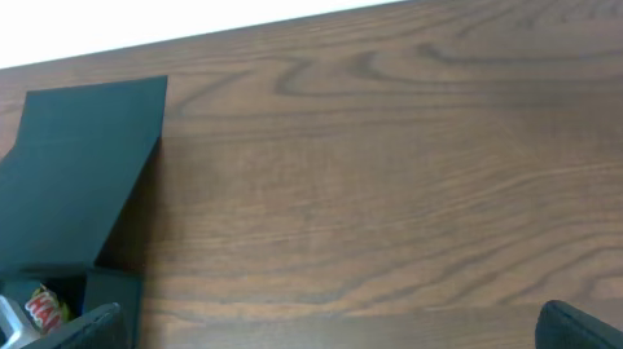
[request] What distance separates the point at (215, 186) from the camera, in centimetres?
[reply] 46.9 centimetres from the camera.
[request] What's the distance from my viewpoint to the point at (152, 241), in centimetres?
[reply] Estimated at 46.3 centimetres.
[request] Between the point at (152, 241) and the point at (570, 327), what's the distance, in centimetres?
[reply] ~44.7 centimetres
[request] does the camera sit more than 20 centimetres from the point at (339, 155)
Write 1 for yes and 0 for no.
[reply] 1
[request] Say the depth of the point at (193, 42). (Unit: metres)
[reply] I'd say 0.540 metres.
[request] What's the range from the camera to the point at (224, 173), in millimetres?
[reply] The depth is 471 millimetres.
